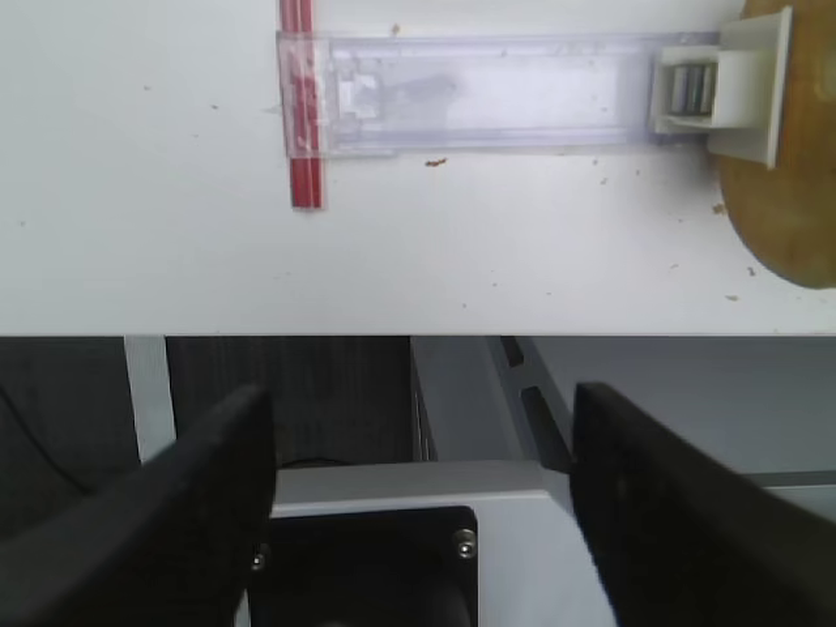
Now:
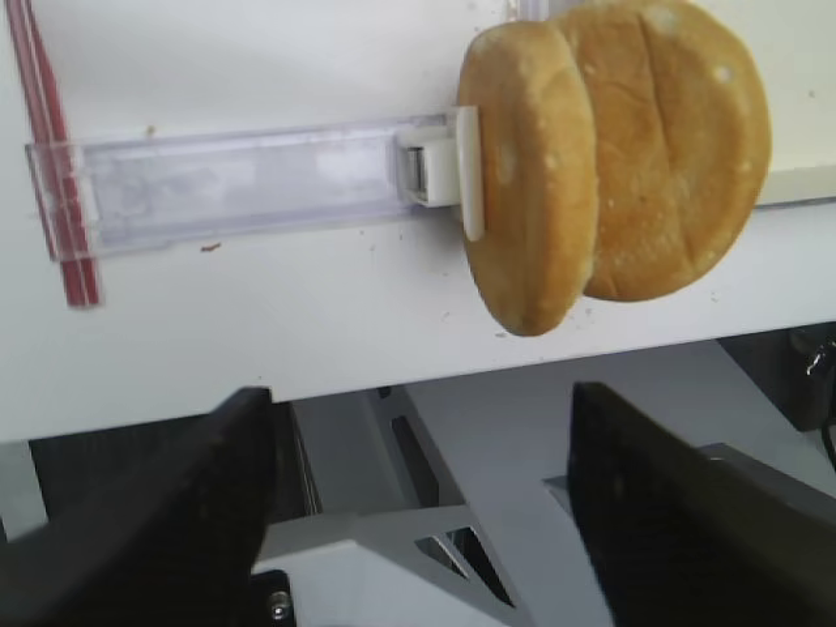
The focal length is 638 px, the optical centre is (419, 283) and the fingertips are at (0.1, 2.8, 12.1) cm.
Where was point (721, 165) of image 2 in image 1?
out of view
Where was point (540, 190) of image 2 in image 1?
out of view
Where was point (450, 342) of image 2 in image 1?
[672, 299]
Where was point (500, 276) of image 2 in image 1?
[797, 217]
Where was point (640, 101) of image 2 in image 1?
out of view
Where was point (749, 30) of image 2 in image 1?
out of view
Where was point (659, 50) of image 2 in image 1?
out of view
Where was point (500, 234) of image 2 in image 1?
[806, 164]
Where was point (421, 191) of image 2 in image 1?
[687, 114]
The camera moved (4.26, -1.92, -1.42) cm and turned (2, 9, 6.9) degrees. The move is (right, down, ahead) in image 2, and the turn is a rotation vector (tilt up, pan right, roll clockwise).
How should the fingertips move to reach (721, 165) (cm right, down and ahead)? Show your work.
In image 1: out of view, so can't triangulate
Estimated depth ≈ 16.8 cm
Right of the camera = (x - centre x) · depth / focal length = (721 - 419) · 16.8 / 638 = 8.0 cm
Down from the camera = (y - centre y) · depth / focal length = (165 - 283) · 16.8 / 638 = -3.1 cm
From the fingertips = (right, down, depth) - fingertips = (8.0, -3.1, 16.8) - (0.1, 2.8, 12.1) = (7.9, -5.9, 4.7) cm
If I closed now, would that point be between the fingertips? no
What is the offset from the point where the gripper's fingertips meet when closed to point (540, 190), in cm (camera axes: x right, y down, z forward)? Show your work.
In image 1: out of view, so can't triangulate
Estimated depth ≈ 15.4 cm
Right of the camera = (x - centre x) · depth / focal length = (540 - 419) · 15.4 / 638 = 2.9 cm
Down from the camera = (y - centre y) · depth / focal length = (190 - 283) · 15.4 / 638 = -2.2 cm
From the fingertips = (right, down, depth) - fingertips = (2.9, -2.2, 15.4) - (0.1, 2.8, 12.1) = (2.8, -5.0, 3.3) cm
If I closed now, would that point be between the fingertips? no
